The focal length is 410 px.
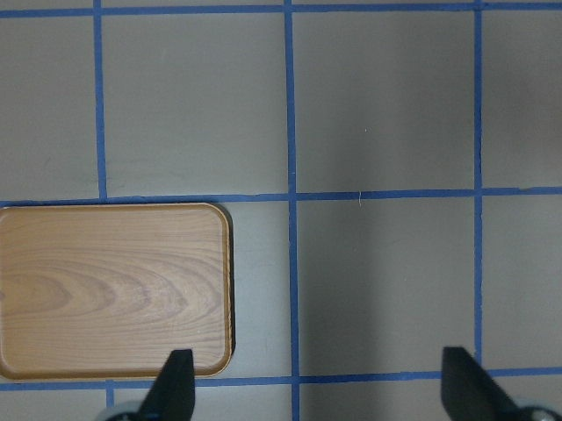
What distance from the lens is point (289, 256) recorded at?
1.740 ft

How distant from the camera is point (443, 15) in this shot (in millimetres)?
523

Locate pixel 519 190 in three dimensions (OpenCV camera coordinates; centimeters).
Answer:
(30.8, -2.5, 53.2)

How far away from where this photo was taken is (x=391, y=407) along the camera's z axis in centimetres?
53.9

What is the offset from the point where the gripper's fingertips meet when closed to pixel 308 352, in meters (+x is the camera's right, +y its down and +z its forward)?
(0.019, 0.129, 0.374)

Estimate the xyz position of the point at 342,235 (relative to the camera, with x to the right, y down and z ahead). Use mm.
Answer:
(76, 34, 530)

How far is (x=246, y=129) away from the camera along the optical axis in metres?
0.524

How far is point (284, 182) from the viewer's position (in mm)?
527

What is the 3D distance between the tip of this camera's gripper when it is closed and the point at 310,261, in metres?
0.371

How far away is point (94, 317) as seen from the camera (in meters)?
0.527

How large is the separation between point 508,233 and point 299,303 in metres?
0.291

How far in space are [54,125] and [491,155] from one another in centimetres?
56.6

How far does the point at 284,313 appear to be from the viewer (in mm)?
533

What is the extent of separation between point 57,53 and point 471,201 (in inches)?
22.35

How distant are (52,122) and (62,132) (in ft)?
0.060

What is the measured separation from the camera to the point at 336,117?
0.525 m

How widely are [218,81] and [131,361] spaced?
0.382 metres

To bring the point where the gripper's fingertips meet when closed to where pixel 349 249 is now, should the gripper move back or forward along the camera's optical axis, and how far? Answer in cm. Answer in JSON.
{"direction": "forward", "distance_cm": 37.1}

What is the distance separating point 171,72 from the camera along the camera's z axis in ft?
1.708

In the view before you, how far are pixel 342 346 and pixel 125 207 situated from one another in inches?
13.24

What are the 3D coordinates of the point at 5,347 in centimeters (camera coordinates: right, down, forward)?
(-36.4, 18.1, 52.7)

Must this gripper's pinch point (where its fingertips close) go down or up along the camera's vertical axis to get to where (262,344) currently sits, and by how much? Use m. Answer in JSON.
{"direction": "down", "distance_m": 0.119}
